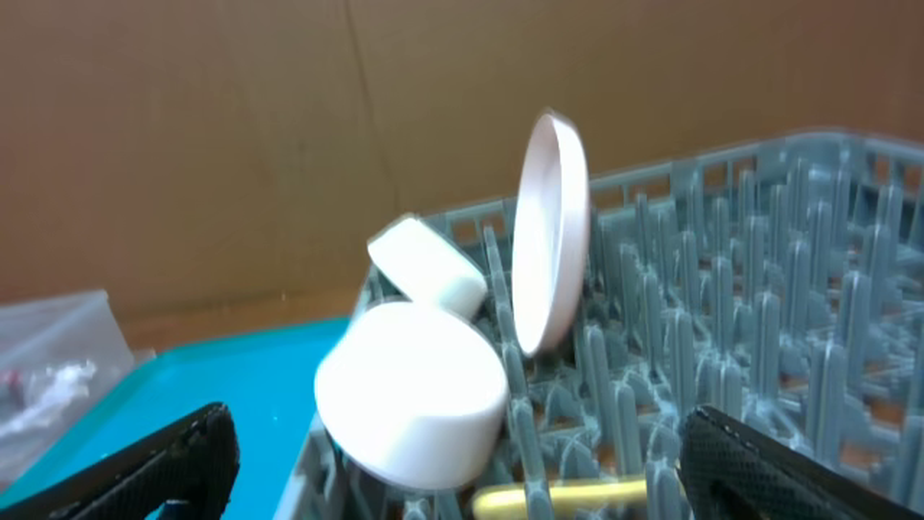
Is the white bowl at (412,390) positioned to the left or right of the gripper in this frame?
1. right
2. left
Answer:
2. left
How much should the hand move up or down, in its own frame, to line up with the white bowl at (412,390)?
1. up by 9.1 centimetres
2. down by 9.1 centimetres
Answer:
2. down by 9.1 centimetres
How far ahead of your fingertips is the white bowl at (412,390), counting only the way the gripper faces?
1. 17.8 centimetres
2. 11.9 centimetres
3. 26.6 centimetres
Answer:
2. 11.9 centimetres
